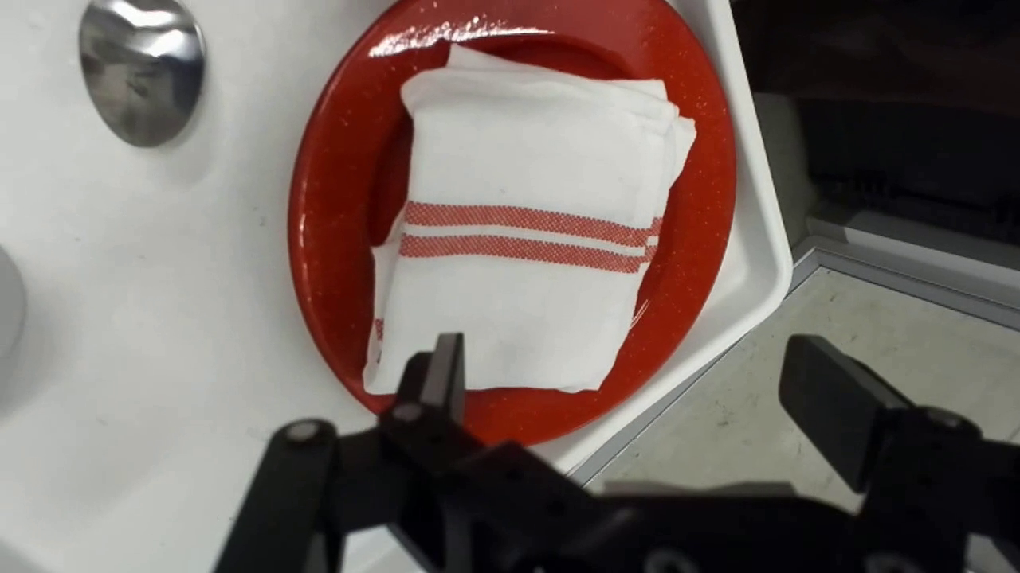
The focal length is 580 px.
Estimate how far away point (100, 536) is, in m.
0.288
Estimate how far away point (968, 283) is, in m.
1.373
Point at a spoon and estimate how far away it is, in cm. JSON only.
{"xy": [139, 34], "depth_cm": 21.6}
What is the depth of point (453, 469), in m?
0.095
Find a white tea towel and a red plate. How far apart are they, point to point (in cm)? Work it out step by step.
White tea towel: pixel (551, 148), depth ≈ 26.5 cm
Red plate: pixel (621, 38), depth ≈ 29.6 cm
Offset in the image plane ≈ 7.4 cm
Depth offset = 29.6 − 26.5 = 3.1 cm
Total distance = √(offset in the image plane² + depth offset²) = √(7.4² + 3.1²) = 8.0 cm
